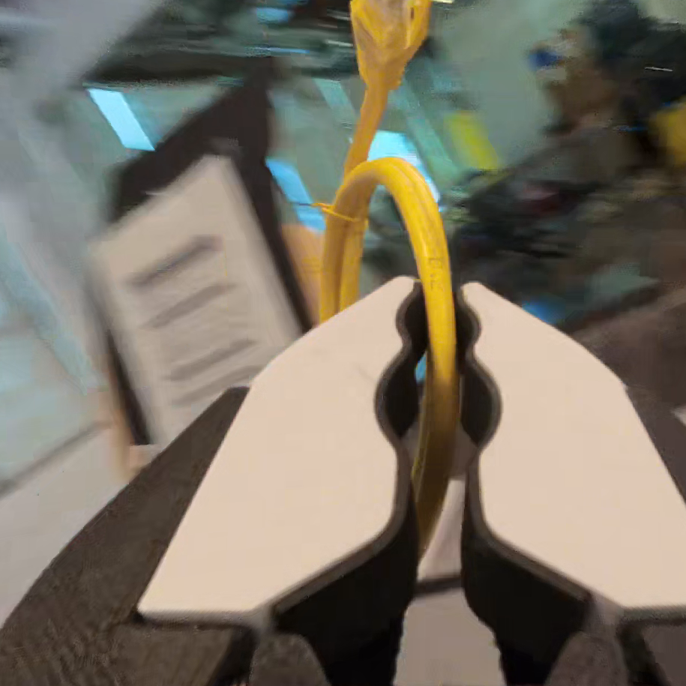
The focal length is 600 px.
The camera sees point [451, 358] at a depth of 116 millimeters.
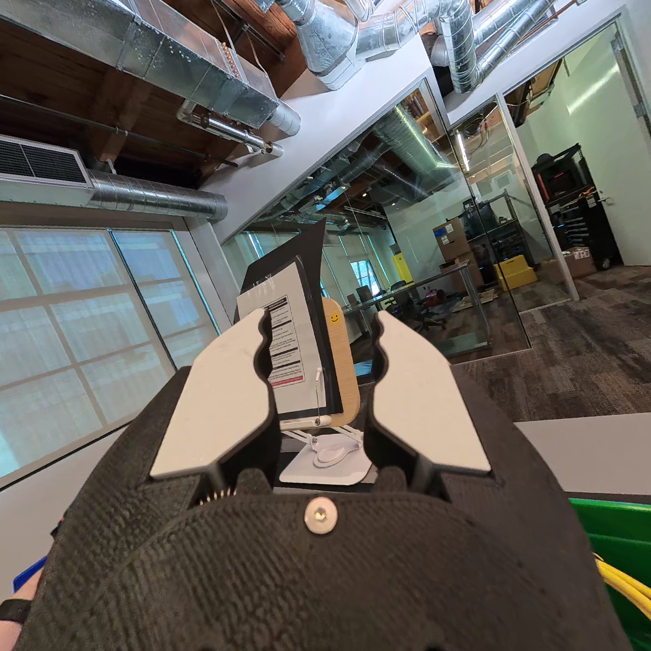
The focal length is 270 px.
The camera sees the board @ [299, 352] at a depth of 535 millimeters.
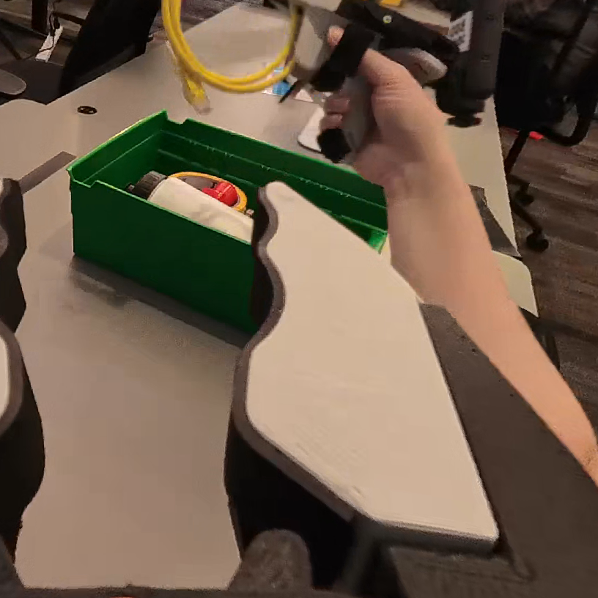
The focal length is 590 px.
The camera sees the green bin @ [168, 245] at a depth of 526 millimeters.
